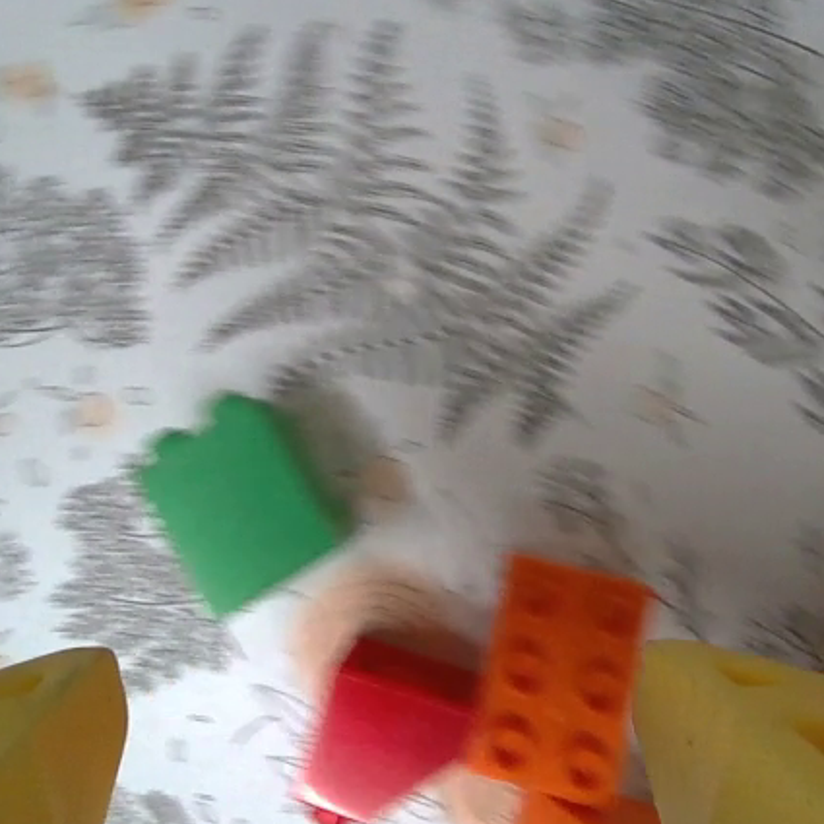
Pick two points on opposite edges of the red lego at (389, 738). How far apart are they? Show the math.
Real span ≈ 2.9 cm
Edge pixels: (317, 711), (453, 762)
Span in pixels = √((453 - 317)² + (762 - 711)²) = 145 px
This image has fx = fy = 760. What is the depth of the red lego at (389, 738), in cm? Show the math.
Distance = focal length × real span / span in pixels = 760 × 2.9 / 145 = 15.2 cm
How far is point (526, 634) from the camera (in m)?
0.163
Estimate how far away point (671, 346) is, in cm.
18.7
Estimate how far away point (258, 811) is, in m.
0.184
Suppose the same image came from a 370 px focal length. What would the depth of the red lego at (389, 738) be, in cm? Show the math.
Distance = focal length × real span / span in pixels = 370 × 2.9 / 145 = 7.4 cm
